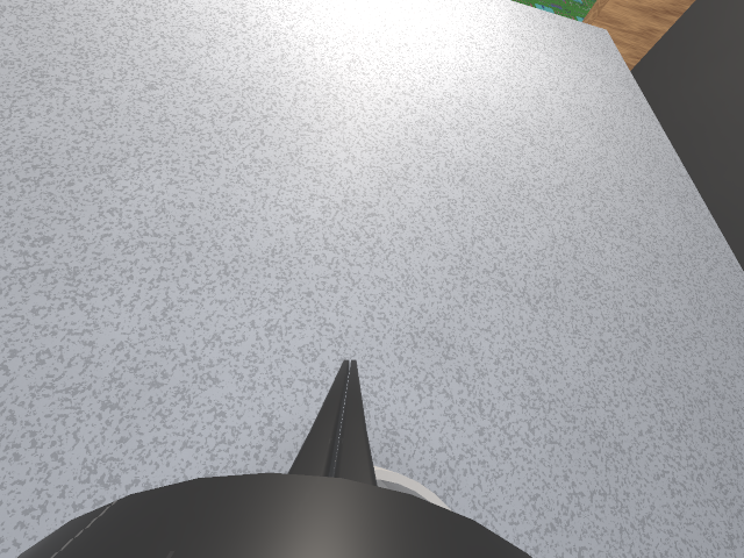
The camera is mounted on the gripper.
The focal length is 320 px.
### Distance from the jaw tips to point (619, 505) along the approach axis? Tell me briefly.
3.7cm more.

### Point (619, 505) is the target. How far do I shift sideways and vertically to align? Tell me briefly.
You'd go 16.6cm to the right and 11.2cm down.

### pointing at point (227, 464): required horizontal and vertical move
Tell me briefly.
Approximately 6.6cm to the left and 6.0cm down.

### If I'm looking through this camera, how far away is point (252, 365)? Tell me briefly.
I'd say 19.2cm.

